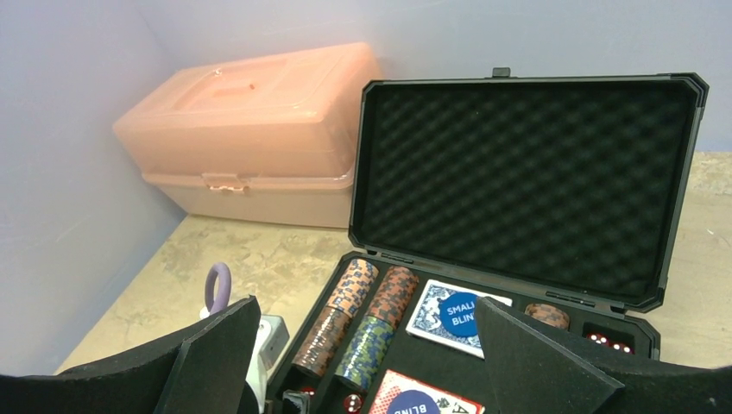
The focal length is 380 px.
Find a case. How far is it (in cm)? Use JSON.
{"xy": [237, 137], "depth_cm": 50.2}
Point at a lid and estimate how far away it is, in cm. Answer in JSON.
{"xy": [522, 172], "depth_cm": 39.6}
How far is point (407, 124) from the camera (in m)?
0.456
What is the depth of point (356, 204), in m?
0.481
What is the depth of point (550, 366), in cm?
8.5
